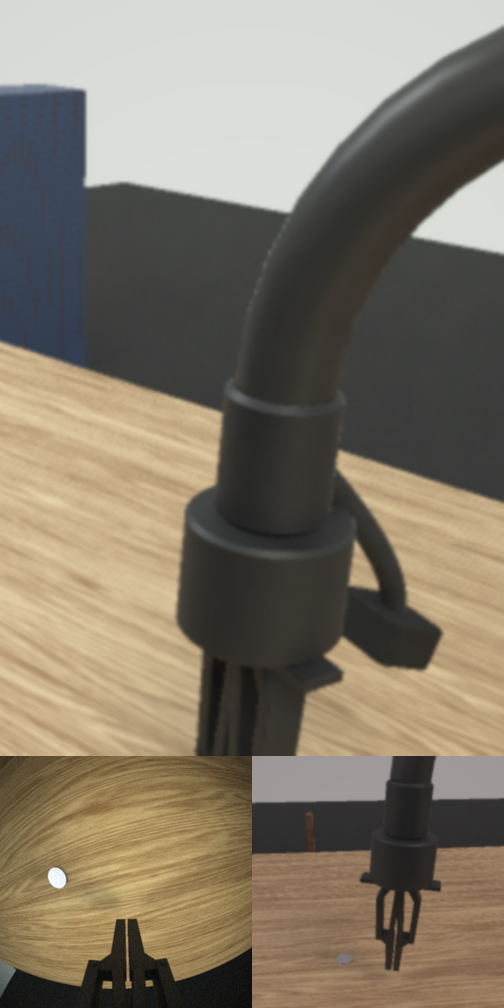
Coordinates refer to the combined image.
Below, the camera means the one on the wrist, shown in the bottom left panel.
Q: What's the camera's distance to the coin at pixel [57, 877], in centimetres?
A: 12.2 centimetres
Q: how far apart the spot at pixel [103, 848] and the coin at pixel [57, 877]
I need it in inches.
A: 2.4 inches
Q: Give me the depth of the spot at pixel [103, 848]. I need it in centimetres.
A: 11.1 centimetres
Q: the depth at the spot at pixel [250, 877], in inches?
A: 4.5 inches
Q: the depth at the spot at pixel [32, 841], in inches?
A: 4.3 inches
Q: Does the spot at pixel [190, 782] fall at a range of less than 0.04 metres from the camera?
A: no
